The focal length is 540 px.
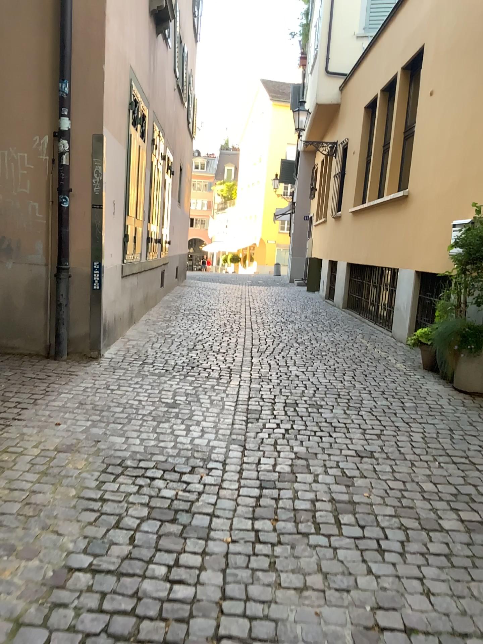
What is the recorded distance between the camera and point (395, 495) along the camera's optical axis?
272 cm

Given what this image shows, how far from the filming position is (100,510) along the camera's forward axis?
239 centimetres

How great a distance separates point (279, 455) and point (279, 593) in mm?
1287

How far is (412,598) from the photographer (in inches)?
75.2

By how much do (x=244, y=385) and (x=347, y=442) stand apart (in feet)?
4.44

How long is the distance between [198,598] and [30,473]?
124cm

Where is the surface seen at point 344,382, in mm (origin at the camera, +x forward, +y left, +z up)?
(4836, -937, -607)

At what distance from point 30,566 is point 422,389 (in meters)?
3.72

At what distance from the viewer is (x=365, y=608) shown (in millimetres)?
1838

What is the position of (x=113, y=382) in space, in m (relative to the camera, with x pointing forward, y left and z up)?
(4.34, 1.03, -0.54)

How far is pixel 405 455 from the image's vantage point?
326 centimetres

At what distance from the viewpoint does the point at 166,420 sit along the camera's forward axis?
3.62 m

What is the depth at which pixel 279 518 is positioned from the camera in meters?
2.44

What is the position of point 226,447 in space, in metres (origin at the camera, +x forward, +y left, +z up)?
(3.24, 0.09, -0.80)

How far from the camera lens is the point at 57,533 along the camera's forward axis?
2.17 metres

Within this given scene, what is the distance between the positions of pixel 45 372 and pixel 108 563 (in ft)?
9.00

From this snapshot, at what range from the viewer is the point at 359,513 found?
252 cm
